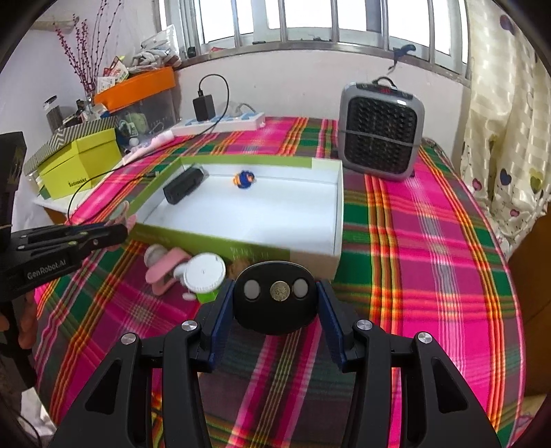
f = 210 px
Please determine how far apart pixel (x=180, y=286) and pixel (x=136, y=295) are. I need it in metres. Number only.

0.052

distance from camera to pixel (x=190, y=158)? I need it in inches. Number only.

11.4

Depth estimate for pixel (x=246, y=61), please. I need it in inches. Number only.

18.1

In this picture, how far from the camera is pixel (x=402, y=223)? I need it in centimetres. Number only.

21.1

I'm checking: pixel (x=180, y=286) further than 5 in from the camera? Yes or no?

Yes

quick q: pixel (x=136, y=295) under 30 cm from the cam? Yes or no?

Yes

